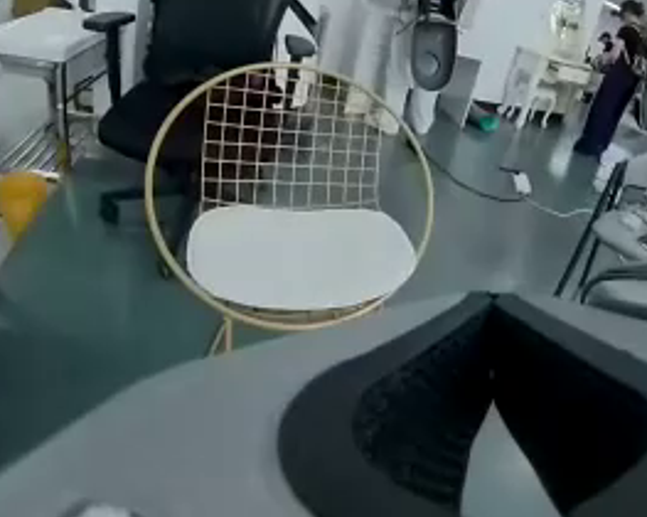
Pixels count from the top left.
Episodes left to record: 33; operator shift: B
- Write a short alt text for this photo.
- A wire-backed chair with a round gold frame and a white seat stands in a busy room, seen past a dark gripper.
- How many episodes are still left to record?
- 33 episodes
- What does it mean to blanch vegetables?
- Boil them briefly, then cool them in ice water
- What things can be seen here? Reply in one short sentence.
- There is a gold wire chair with a white seat, a black office chair, a white table, a power strip with a cable, a person in the background and part of a dark gripper.
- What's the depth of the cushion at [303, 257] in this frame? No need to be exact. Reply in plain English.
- In camera coordinates, the cushion at [303, 257] has a depth of 0.7 metres.
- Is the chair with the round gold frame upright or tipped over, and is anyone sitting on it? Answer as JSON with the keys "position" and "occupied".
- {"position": "upright", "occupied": false}
